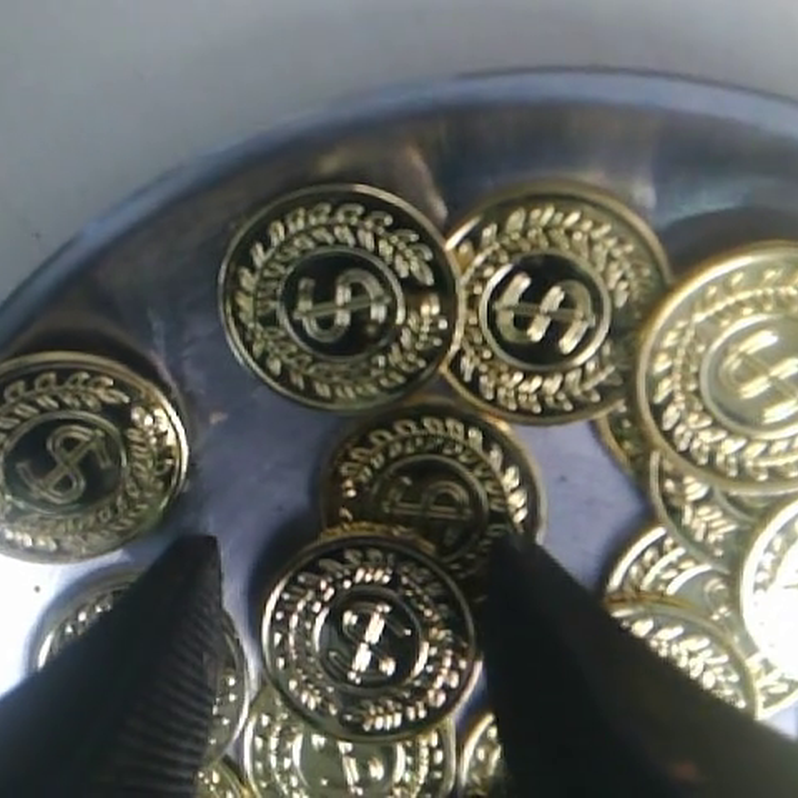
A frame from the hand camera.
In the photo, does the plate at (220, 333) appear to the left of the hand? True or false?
True.
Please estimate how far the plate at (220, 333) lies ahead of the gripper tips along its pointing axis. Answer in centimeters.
0.9
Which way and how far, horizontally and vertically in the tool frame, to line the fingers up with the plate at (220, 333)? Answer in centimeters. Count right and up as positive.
[-2.0, 3.8]
